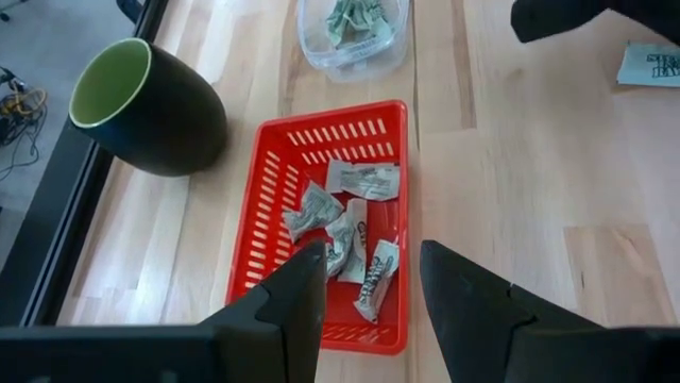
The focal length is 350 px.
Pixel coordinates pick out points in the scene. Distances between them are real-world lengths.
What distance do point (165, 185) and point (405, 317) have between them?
0.289 metres

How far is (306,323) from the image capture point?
0.074 m

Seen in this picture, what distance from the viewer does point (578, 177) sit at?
8.67 inches

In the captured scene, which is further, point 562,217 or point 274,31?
point 274,31

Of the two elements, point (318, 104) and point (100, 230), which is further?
point (100, 230)

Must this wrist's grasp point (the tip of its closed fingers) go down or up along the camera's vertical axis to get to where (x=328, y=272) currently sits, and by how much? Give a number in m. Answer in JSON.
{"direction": "down", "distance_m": 0.033}

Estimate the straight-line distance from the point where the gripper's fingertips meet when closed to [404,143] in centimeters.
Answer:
11.7

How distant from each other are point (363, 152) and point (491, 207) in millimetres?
100

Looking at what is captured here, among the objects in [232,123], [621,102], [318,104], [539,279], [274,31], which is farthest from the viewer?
[274,31]

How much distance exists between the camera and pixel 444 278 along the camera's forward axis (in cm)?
8.5

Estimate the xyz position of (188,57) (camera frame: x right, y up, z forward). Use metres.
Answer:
(-0.193, 0.171, 0.427)

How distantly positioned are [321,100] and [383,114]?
110 millimetres

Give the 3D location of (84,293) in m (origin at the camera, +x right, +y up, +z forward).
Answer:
(-0.257, -0.098, 0.338)

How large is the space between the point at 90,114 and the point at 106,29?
2737mm

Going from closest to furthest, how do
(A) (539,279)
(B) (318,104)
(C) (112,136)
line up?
1. (A) (539,279)
2. (C) (112,136)
3. (B) (318,104)

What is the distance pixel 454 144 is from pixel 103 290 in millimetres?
350

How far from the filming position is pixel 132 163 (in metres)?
0.293

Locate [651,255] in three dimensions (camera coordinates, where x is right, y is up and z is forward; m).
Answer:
(0.174, -0.034, 0.192)

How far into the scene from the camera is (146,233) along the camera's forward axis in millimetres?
339

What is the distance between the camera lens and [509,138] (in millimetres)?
246

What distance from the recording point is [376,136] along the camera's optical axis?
25.1cm

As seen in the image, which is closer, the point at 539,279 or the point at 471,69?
the point at 539,279

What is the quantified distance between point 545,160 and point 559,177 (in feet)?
0.048

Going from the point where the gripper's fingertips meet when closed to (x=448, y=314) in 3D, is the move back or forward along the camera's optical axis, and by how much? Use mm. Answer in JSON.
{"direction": "back", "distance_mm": 26}

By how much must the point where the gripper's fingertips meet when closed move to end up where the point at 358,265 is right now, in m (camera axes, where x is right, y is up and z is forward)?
(0.001, -0.029, 0.126)

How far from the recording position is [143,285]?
0.315 metres

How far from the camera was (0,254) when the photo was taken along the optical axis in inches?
71.60
